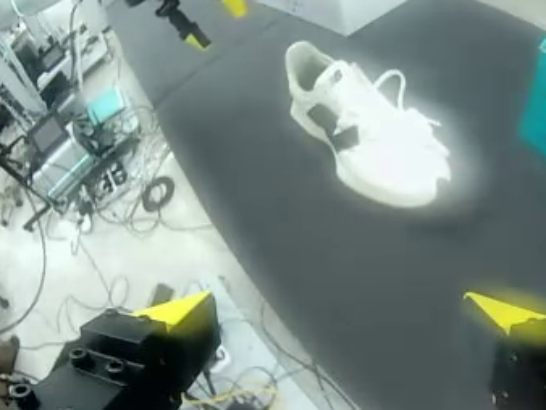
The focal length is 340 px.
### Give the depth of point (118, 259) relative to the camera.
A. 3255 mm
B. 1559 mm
B. 1559 mm

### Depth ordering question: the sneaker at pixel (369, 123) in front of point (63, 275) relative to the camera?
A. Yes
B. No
A. Yes

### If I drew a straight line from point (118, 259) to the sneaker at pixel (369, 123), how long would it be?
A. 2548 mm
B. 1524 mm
B. 1524 mm

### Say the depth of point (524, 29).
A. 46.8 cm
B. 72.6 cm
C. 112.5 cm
A. 46.8 cm

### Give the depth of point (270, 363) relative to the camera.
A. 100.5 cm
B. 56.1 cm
A. 100.5 cm

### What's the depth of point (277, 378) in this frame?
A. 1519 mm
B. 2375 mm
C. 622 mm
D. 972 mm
D. 972 mm

